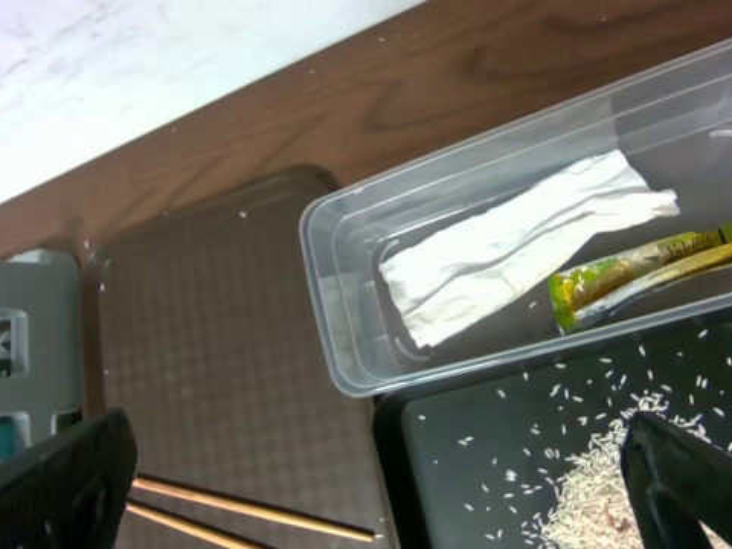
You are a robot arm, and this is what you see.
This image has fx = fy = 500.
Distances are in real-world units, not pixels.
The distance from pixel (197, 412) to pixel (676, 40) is 50 cm.
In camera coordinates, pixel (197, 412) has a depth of 46 cm.
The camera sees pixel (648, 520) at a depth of 9 cm.
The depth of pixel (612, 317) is 33 cm.
